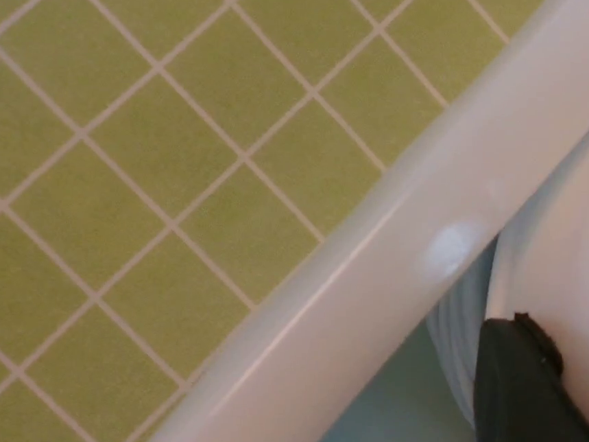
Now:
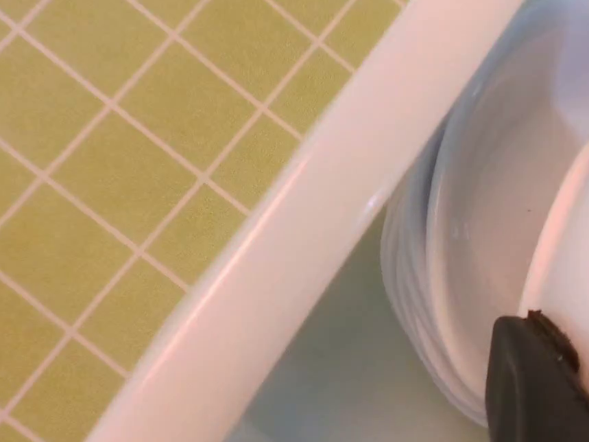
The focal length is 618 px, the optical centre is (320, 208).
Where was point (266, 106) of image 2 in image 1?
[317, 91]
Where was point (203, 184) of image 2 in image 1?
[243, 164]
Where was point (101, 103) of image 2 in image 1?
[148, 65]
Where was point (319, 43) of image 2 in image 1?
[380, 31]
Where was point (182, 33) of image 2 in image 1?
[239, 1]
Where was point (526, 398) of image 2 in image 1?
on the gripper
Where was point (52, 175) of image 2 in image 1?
[90, 134]
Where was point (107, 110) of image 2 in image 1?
[153, 73]
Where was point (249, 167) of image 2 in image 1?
[292, 152]
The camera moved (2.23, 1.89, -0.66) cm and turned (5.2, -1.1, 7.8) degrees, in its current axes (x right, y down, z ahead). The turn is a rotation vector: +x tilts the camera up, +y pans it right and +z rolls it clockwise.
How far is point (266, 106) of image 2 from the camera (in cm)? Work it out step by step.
Match in image 1: (317, 91)
Lens distortion: small
With the camera's turn undone = (317, 91) rotated by (-5.2, 1.1, -7.8) degrees = (317, 149)
Disparity in x = 317 - 266 = 51 px
Pixels from centre = 317 - 320 = -3 px
Depth = (focal length * move right - pixels from centre * move ahead) / disparity = (618 * 2.23 - (-3) * (-0.66)) / 51 = (1378.14 - 1.98) / 51 = 1376.16 / 51 = 27.0 cm
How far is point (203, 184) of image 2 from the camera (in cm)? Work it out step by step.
Match in image 1: (243, 164)
Lens distortion: small
With the camera's turn undone = (243, 164) rotated by (-5.2, 1.1, -7.8) degrees = (254, 230)
Disparity in x = 254 - 203 = 51 px
Pixels from centre = 254 - 320 = -66 px
Depth = (focal length * move right - pixels from centre * move ahead) / disparity = (618 * 2.23 - (-66) * (-0.66)) / 51 = (1378.14 - 43.56) / 51 = 1334.58 / 51 = 26.2 cm
